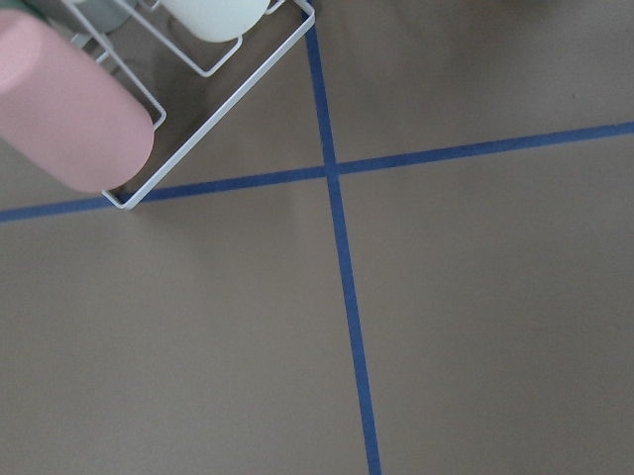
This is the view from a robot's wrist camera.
From this vantage point, how far off is pixel (x=133, y=349)? Give it in m. Just the number.
Answer: 0.375
Quick one: depth of pixel (x=344, y=303)? Give it in m. Just the number.
Answer: 0.372
please estimate depth for pixel (x=286, y=292)
Give it in m. Just the number.
Answer: 0.374
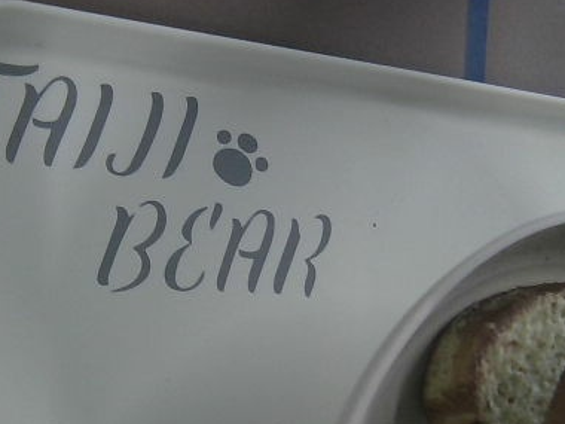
From this vantage point, how far off is pixel (x=235, y=125)? Give it in m. Just the number.
Answer: 0.247
Quick one: depth of pixel (x=191, y=415)? Give it in m. Just the number.
Answer: 0.229
please estimate depth for pixel (x=131, y=198)
Give it in m. Just the number.
Answer: 0.230
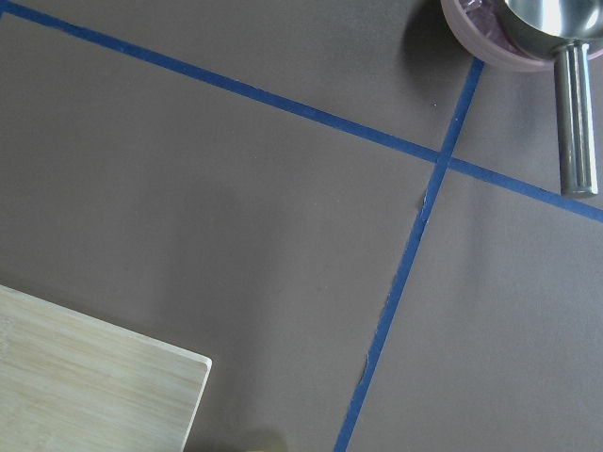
From this vantage point, how far off is pixel (x=536, y=136)? Give it in m. Just the number.
Answer: 0.373
Quick one: depth of pixel (x=24, y=21)? Give it in m. Just the number.
Answer: 0.371
please estimate depth for pixel (x=395, y=67)
Give it in m. Just the number.
Answer: 0.372
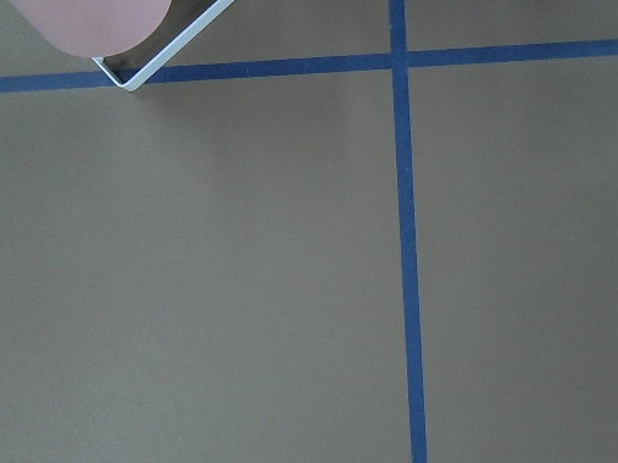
From this vantage point, how far off is pixel (x=306, y=390)? Give it in m. Just the number.
Answer: 0.366
Quick one: depth of pixel (x=614, y=367)? Give it in m. Just the number.
Answer: 0.349
please estimate depth for pixel (x=121, y=412)
Give it in m. Just the number.
Answer: 0.376
